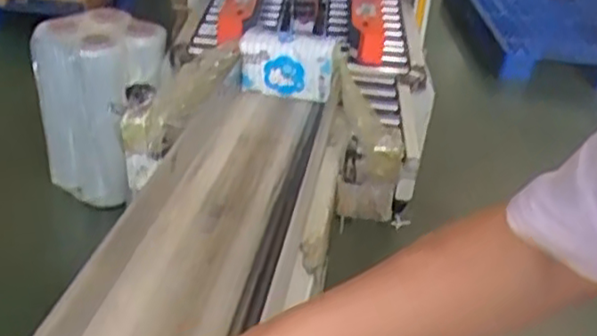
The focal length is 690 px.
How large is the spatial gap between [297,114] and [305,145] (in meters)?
0.092

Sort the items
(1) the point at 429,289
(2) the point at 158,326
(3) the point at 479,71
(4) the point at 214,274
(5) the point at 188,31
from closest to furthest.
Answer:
1. (1) the point at 429,289
2. (2) the point at 158,326
3. (4) the point at 214,274
4. (5) the point at 188,31
5. (3) the point at 479,71

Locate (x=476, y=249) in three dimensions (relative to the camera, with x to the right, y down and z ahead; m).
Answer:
(0.102, 0.047, 0.399)

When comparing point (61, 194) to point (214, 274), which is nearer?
point (214, 274)

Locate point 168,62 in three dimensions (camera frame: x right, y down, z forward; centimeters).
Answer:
(-35.1, -28.5, 187.3)

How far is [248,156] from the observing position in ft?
2.793

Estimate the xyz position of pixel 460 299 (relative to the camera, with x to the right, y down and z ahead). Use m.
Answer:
(0.091, 0.075, 0.392)

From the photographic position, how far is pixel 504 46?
2.782m

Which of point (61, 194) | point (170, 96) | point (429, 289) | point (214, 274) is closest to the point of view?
point (429, 289)

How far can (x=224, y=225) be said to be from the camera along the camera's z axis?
74.3cm

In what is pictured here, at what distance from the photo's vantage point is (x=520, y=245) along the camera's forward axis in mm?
403

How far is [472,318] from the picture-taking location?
39.7cm

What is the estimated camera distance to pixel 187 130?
0.824 m

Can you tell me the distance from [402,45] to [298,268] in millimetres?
1281

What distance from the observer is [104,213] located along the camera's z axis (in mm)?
2261

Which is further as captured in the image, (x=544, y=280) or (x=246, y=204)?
(x=246, y=204)

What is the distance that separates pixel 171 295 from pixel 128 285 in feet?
0.133

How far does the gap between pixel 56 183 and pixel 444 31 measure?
1.511 meters

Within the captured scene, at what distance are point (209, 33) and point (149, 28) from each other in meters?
0.172

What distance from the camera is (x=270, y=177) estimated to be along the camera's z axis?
81.2 centimetres

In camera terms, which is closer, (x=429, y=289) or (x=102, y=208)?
(x=429, y=289)

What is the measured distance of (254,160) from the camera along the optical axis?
2.753 feet

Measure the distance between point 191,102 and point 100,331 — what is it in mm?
384
